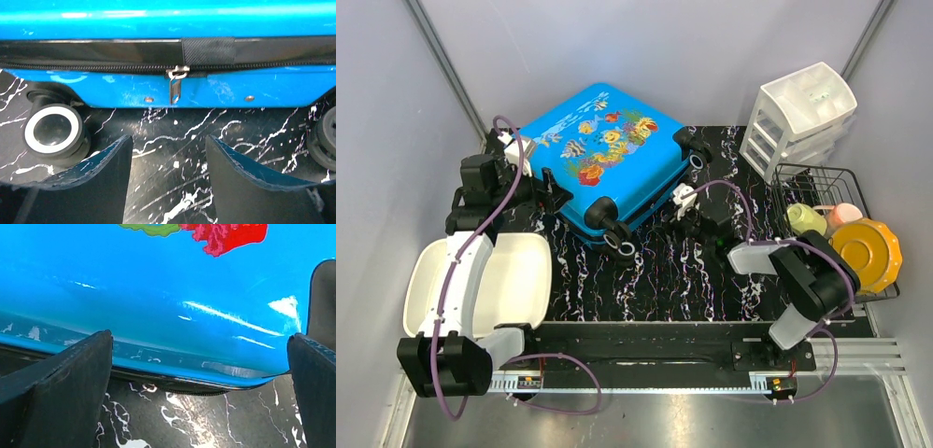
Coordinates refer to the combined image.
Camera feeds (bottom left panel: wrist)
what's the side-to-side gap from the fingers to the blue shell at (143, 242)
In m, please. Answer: 0.031 metres left, more or less.
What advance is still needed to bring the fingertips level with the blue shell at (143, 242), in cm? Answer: 5.6 centimetres forward.
